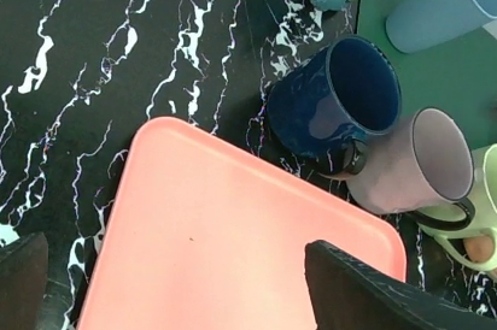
If a spotlight crossed the photo starting at the left edge, would it light the lilac mug @ x=417, y=168 after or before lighting the centre? -> after
Scrolling through this picture from its lower end, which of the blue mug @ x=343, y=115 or the lilac mug @ x=417, y=168 do you come across first? -> the lilac mug
Would taping a card over the left half of the image leave the blue mug @ x=343, y=115 mostly uncovered? -> yes
If the gripper ignored the item closer to the image's top edge, which of the blue mug @ x=343, y=115 or the lilac mug @ x=417, y=168 would it pick? -> the lilac mug
